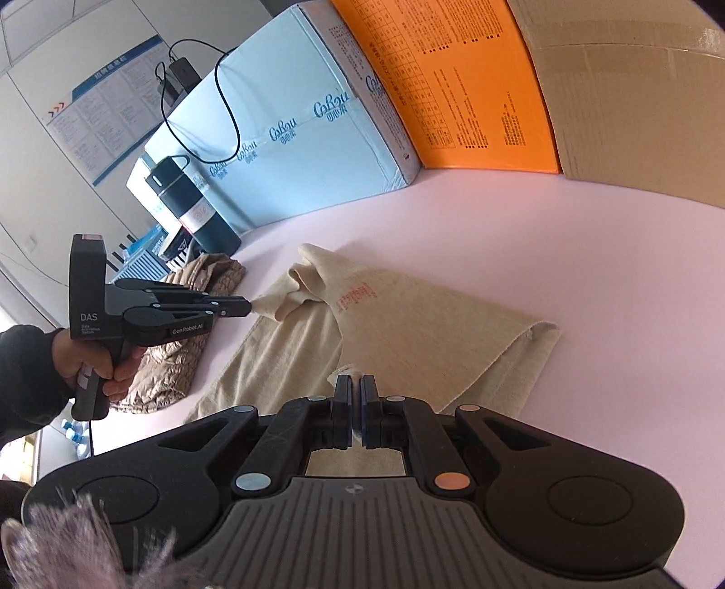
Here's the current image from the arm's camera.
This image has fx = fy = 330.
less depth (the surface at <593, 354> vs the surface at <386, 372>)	The surface at <593, 354>
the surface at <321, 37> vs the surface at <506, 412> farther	The surface at <321, 37>
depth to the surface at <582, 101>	20.2 centimeters
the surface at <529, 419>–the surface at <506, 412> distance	1.6 centimeters
